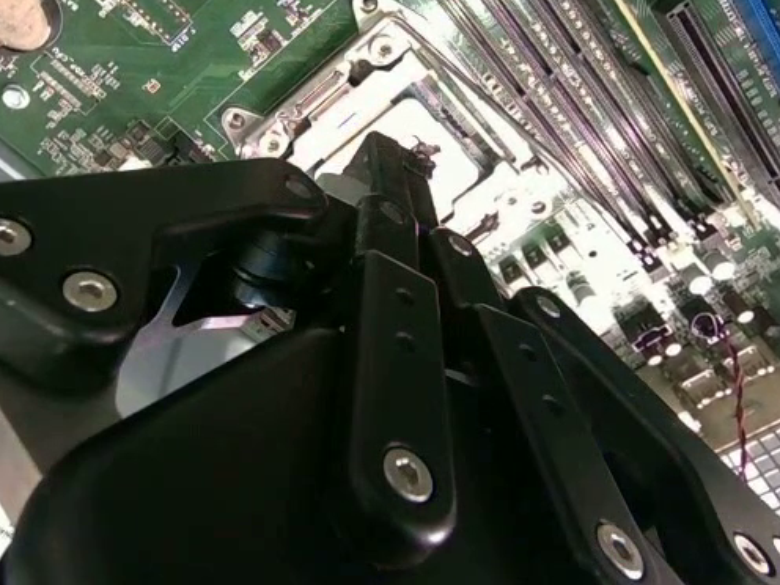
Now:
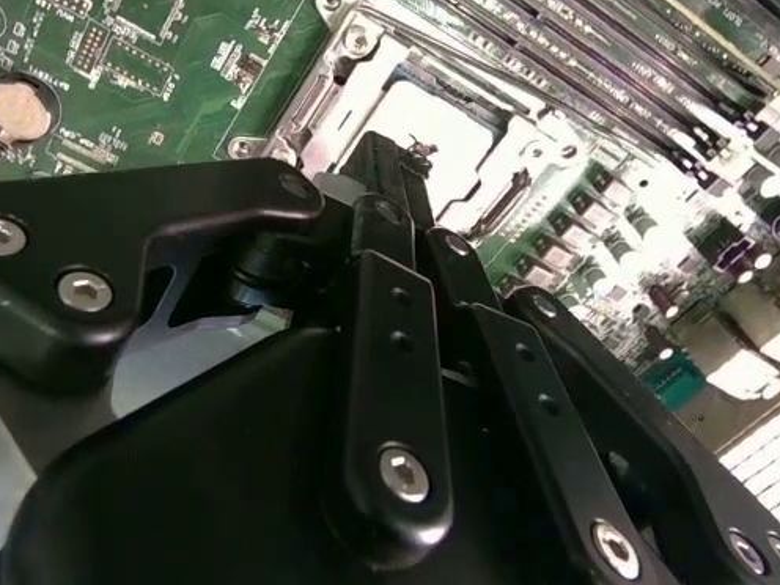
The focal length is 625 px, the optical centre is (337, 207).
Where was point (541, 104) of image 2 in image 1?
[528, 157]
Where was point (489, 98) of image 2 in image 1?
[485, 137]
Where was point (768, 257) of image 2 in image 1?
[678, 347]
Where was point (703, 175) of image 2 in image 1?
[649, 260]
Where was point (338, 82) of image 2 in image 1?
[351, 83]
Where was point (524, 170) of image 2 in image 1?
[495, 214]
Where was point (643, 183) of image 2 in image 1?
[593, 253]
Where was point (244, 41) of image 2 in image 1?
[271, 16]
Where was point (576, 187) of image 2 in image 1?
[533, 242]
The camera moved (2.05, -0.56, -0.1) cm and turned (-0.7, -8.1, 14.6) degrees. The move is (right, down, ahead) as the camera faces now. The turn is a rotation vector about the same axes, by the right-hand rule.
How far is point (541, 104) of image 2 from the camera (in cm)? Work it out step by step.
Same point in image 1: (528, 157)
Lens distortion: small
Corrected for the turn = (528, 157) rotated by (0.7, 8.1, -14.6) degrees = (608, 86)
Disparity in x = 608 - 541 = 67 px
Pixels from centre = 608 - 337 = 271 px
Depth = (focal length * move right - pixels from centre * move ahead) / disparity = (625 * 2.05 - 271 * (-0.1)) / 67 = (1281.25 - (-27.1)) / 67 = 1308.35 / 67 = 19.5 cm
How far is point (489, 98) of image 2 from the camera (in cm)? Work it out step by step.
Same point in image 1: (485, 137)
Lens distortion: small
Corrected for the turn = (485, 137) rotated by (0.7, 8.1, -14.6) degrees = (557, 78)
Disparity in x = 557 - 489 = 68 px
Pixels from centre = 557 - 337 = 220 px
Depth = (focal length * move right - pixels from centre * move ahead) / disparity = (625 * 2.05 - 220 * (-0.1)) / 68 = (1281.25 - (-22)) / 68 = 1303.25 / 68 = 19.2 cm
